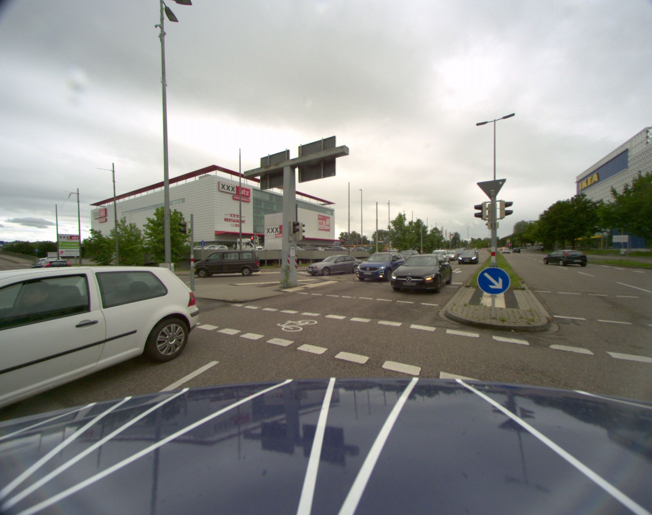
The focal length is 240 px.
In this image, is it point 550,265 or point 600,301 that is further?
point 550,265

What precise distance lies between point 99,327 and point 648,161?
107 meters

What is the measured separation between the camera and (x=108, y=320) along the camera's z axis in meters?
3.04

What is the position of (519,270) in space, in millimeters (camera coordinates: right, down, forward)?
(14313, 954, 17549)

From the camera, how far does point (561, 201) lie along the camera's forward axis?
6845cm

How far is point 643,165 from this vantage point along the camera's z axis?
6210 cm

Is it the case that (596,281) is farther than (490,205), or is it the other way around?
(596,281)

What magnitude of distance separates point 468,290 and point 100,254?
58.3 meters

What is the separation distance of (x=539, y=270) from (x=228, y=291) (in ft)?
68.3

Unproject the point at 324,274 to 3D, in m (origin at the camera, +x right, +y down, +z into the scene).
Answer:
(-0.03, 1.13, 16.83)

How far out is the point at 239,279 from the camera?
16935 millimetres

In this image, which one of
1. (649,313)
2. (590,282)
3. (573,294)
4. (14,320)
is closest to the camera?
(14,320)

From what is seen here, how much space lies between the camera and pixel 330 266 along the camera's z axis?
16.9 m

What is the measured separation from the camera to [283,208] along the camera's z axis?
11459 millimetres

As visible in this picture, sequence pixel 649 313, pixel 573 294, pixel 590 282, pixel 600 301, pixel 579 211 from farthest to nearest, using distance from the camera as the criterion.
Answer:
pixel 579 211, pixel 590 282, pixel 573 294, pixel 600 301, pixel 649 313

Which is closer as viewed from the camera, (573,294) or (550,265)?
(573,294)

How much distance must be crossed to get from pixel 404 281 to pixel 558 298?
5104 mm

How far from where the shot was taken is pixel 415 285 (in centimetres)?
929

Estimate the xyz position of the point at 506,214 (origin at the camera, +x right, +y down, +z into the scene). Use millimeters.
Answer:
(5640, -1352, 7443)

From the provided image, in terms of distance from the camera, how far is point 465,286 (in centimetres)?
1114

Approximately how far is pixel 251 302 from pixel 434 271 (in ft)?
22.9

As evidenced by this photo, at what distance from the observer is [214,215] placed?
80.5m

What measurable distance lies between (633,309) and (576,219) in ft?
250
